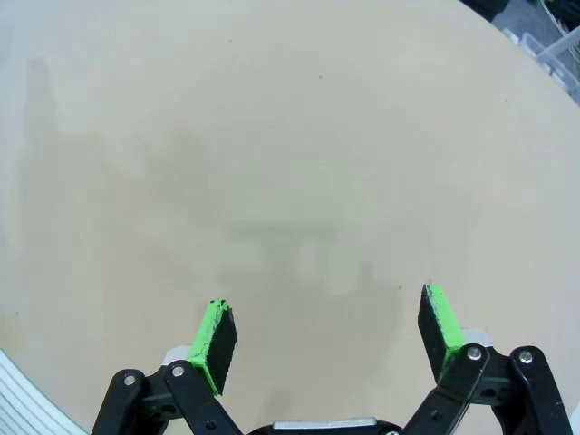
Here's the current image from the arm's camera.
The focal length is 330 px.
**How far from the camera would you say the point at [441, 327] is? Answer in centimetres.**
Around 10.4 centimetres

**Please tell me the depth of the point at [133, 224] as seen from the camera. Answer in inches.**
Around 10.6 inches

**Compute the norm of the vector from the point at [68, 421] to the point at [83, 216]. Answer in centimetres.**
Around 21.1 centimetres

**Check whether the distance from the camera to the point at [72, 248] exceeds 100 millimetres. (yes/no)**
Yes

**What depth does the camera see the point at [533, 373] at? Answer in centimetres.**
Around 7.3 centimetres

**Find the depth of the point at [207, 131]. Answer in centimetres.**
Around 28.2 centimetres

